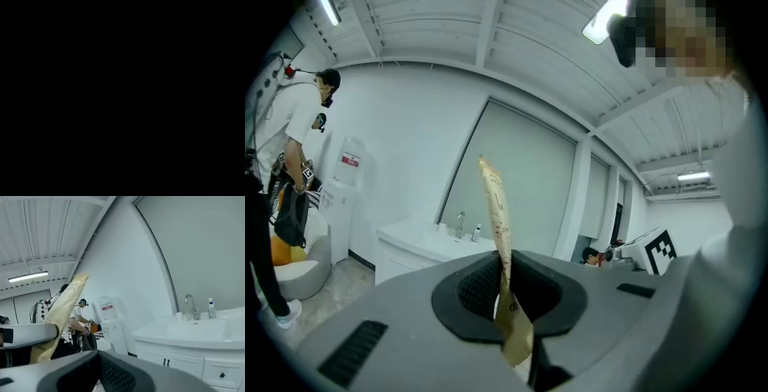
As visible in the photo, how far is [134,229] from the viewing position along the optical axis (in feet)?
4.055

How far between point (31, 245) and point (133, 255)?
2.092m

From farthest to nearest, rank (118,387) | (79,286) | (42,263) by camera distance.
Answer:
(42,263) > (79,286) > (118,387)

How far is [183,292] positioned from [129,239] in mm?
995

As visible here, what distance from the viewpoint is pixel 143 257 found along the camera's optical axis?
123.3 cm

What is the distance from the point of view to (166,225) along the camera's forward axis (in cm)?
106.5

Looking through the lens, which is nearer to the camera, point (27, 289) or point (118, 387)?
point (118, 387)

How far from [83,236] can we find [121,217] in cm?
107.7

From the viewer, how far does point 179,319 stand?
0.898 metres

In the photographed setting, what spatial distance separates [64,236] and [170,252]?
200.8cm

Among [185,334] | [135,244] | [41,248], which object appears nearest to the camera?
[185,334]

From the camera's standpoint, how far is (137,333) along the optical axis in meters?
0.877

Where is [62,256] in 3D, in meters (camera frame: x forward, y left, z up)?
(2.343, 1.652, 1.100)

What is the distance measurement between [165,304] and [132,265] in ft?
2.288

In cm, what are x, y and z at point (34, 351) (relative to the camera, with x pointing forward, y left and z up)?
(8.6, 12.0, -7.8)

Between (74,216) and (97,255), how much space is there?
90.7 cm

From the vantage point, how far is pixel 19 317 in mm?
2457

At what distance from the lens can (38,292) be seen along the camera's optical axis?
313.7 centimetres

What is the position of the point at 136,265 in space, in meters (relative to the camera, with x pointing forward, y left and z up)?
(1.345, -0.190, 0.390)

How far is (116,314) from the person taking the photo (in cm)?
184.0

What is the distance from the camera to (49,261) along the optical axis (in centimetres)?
209.7

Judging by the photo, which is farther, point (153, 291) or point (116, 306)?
point (116, 306)

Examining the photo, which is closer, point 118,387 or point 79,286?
point 118,387
